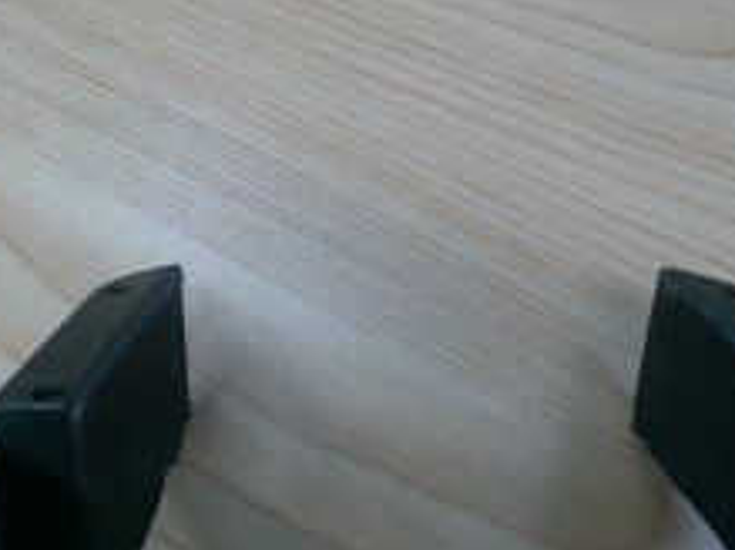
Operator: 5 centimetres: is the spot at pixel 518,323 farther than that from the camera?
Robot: Yes.
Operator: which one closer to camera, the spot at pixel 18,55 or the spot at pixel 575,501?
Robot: The spot at pixel 575,501.
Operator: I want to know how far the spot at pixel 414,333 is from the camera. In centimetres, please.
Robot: 11.2 centimetres.
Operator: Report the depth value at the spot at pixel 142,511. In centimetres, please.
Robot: 7.6 centimetres.
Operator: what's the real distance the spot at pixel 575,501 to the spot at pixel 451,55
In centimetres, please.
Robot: 8.6 centimetres.
